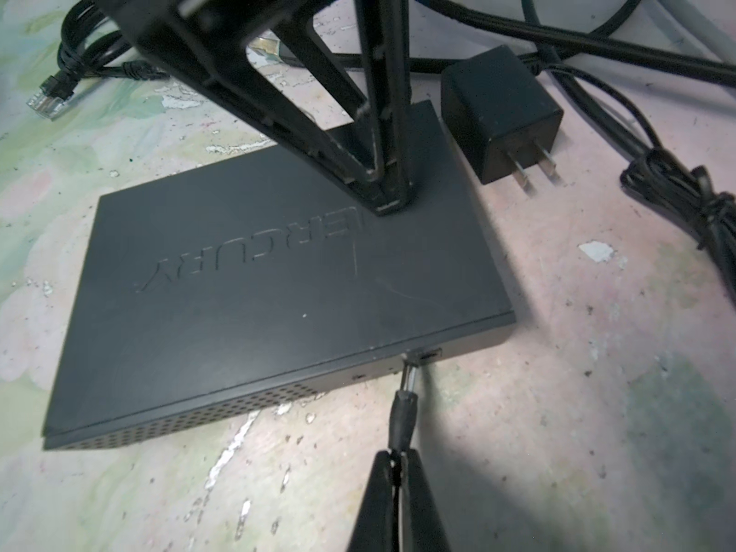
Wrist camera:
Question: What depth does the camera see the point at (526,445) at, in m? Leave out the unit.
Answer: 0.098

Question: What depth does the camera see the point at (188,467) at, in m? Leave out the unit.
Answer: 0.121

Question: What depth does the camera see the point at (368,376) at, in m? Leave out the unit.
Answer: 0.114

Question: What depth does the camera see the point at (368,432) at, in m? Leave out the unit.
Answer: 0.111

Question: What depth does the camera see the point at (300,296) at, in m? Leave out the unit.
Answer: 0.116

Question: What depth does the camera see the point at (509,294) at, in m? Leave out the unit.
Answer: 0.121

